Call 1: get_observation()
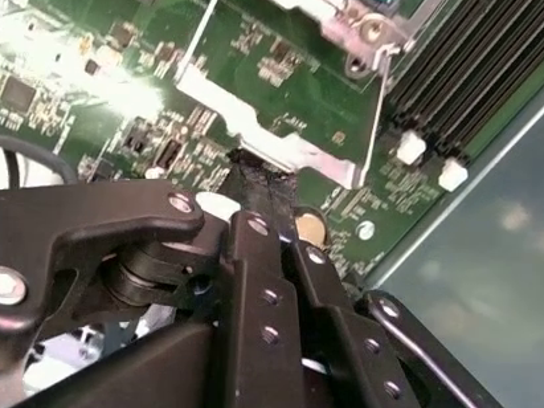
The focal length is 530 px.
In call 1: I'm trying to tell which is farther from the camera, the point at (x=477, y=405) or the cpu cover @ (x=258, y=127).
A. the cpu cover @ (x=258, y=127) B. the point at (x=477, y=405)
A.
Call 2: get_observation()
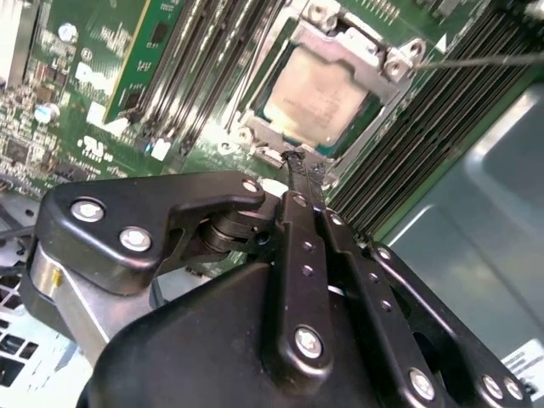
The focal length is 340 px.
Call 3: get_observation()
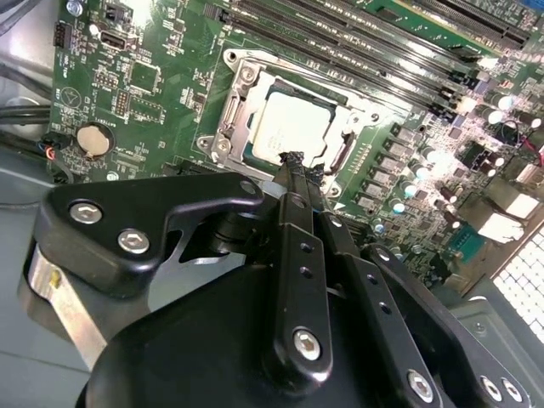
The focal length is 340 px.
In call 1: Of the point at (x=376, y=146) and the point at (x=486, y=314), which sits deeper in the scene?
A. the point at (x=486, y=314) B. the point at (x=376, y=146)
B.
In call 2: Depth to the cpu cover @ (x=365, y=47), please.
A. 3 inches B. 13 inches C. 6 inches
C.
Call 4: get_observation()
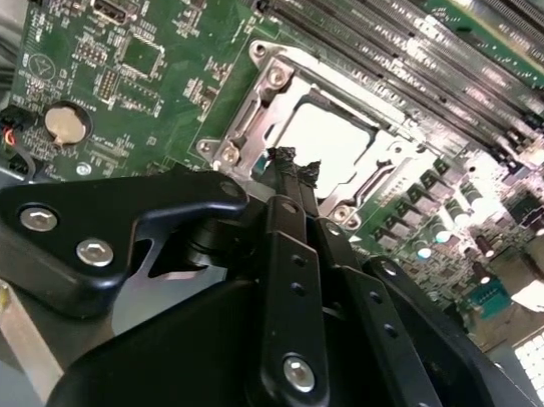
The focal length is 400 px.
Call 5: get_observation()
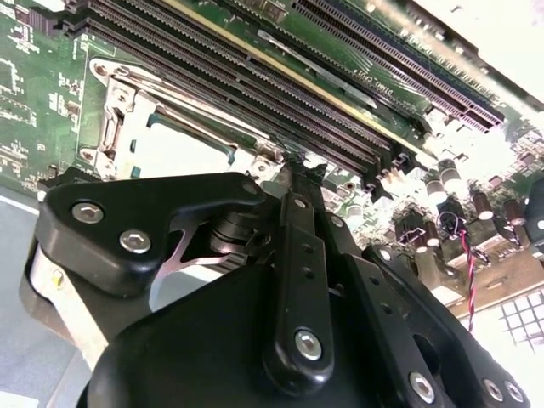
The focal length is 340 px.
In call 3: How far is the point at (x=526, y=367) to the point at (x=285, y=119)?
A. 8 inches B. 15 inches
A.
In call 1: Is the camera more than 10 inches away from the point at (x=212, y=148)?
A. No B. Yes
A.
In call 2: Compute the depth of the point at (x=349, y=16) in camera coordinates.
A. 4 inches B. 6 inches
B.
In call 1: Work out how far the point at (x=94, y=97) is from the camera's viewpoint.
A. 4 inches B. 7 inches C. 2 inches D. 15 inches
B.
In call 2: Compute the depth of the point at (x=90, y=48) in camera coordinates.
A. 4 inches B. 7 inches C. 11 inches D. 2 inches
B.
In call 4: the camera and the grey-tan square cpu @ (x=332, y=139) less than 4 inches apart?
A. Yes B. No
B.
